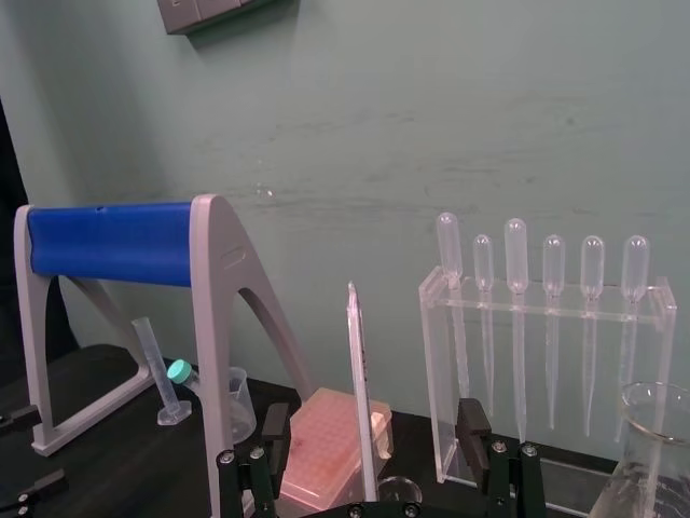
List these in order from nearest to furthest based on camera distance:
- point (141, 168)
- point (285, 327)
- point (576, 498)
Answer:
point (576, 498), point (285, 327), point (141, 168)

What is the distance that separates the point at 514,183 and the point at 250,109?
455 mm

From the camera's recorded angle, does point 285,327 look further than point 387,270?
No

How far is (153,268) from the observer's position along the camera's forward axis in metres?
0.362

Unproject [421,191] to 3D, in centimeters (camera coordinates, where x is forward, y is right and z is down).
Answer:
(63.2, 10.7, -11.1)

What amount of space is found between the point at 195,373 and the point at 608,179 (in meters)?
0.520

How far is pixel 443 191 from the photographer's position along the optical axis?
615 millimetres

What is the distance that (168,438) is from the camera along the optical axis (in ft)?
1.595

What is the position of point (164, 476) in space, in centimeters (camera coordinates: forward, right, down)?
(43.5, -19.1, 21.8)

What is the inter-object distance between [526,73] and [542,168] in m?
0.117

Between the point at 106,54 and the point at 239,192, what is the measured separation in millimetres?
403

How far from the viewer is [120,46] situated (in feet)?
2.702

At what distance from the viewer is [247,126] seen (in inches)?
29.47

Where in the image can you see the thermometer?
(363,410)

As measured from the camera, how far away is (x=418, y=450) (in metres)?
0.409

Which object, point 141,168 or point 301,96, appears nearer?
point 301,96

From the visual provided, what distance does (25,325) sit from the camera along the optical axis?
45.9 cm

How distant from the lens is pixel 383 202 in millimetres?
670
